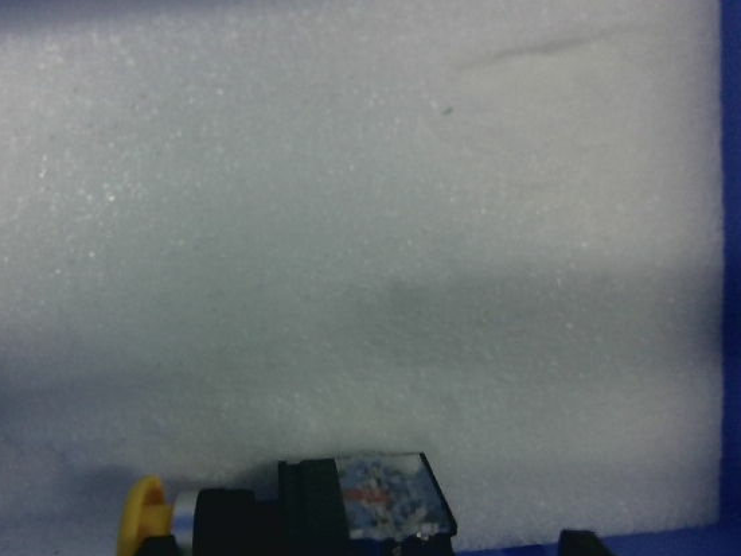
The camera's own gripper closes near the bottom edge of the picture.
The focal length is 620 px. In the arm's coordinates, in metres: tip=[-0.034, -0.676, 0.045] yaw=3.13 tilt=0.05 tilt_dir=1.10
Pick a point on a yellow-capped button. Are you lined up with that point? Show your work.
Yellow-capped button: at (311, 544)
Going straight down, the gripper lands at: (362, 547)
Error right in the image ≈ -0.012 m
Error up in the image ≈ 0.012 m
Image right, in the arm's axes = (cos(yaw), sin(yaw)) = (cos(3.13), sin(3.13)) = (-1.000, 0.012)
Image up, in the arm's axes = (-sin(yaw), cos(yaw)) = (-0.012, -1.000)
Move = error right × image right + error up × image up = -0.012 × (-1.000, 0.012) + 0.012 × (-0.012, -1.000) = (0.012, -0.012) m
New position = tip + move = (-0.034, -0.676) + (0.012, -0.012) = (-0.022, -0.688) m
Distance to move = √(0.012² + (-0.012)²) = 0.017 m
Lined up (within 0.02 m)? 0.017 < 0.02, so yes
